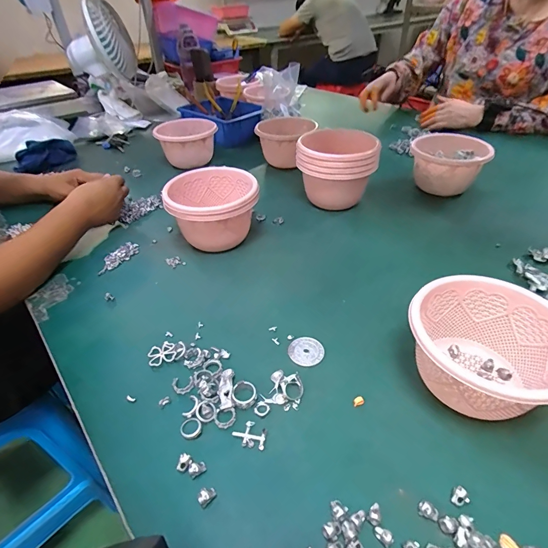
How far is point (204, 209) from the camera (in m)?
0.546
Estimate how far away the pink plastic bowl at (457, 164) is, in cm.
72.0
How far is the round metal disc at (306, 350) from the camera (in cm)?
42.8
